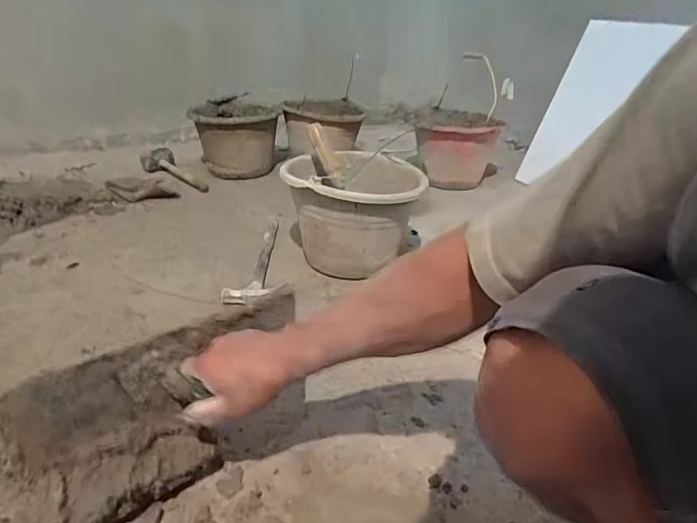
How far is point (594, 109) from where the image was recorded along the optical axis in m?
1.465

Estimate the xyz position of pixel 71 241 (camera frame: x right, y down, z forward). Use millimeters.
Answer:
(-628, -46, 1056)

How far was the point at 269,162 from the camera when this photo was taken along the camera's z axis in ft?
5.092

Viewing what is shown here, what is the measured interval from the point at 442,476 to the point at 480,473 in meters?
0.050

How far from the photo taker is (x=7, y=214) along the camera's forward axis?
3.580 ft

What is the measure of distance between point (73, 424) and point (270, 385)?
0.621 feet

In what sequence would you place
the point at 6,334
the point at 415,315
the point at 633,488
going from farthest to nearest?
the point at 6,334, the point at 415,315, the point at 633,488

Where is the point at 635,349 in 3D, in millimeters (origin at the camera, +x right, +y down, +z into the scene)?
(128, 39, 207)

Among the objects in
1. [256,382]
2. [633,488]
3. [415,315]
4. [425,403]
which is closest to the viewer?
[633,488]

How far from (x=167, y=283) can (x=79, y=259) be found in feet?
0.777

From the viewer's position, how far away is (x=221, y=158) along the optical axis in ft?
5.026

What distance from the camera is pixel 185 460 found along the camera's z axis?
0.502 meters

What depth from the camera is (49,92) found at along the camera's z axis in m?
1.503

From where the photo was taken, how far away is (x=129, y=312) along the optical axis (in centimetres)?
83.4

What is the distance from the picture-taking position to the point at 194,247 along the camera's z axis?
1.075 metres

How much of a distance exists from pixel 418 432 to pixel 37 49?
150.5 cm

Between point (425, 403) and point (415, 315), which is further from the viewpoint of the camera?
point (425, 403)

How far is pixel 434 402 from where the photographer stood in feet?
2.174

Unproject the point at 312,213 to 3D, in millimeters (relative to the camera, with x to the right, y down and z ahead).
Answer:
(-68, -90, 878)

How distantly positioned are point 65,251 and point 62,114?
0.829 m

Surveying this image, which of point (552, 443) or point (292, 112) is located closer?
point (552, 443)

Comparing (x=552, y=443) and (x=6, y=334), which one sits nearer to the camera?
(x=552, y=443)

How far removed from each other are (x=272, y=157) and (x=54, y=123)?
778 mm
